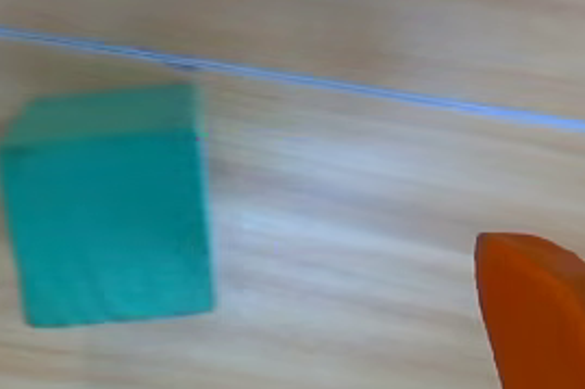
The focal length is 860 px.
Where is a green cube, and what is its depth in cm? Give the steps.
Pixel: (105, 205)
Opposite edges: (6, 217), (207, 196)
Size in the image = sqrt((207 - 6)^2 + (217 - 196)^2) = 202 px
Real size ≈ 4.0 cm
Distance = focal length * real size / size in the image = 860 * 4.0 / 202 = 17.0 cm
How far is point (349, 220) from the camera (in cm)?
21.3
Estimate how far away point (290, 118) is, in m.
0.203
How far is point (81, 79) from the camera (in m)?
0.201
